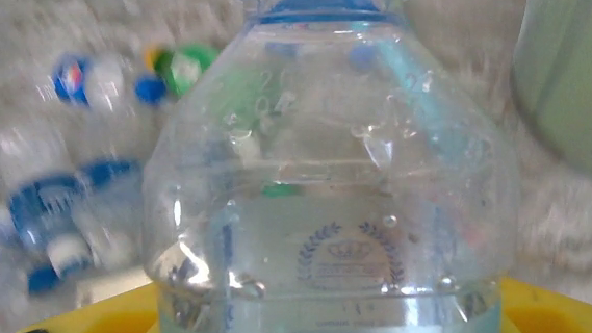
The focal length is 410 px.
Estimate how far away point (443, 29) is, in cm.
41.8
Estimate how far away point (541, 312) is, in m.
0.070
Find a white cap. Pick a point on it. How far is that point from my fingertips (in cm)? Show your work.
Where the fingertips would meet: pixel (332, 286), depth ≈ 9.3 cm
White cap: pixel (69, 252), depth ≈ 36.3 cm
Forward = object depth - fingertip depth = 36.3 - 9.3 = 27.0 cm
Right of the fingertips ≈ -23.5 cm
Down from the fingertips ≈ 7.3 cm
Straight-line distance = √(forward² + right² + down²) = √(27.0² + (-23.5)² + 7.3²) = 36.5 cm
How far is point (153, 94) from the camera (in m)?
0.430
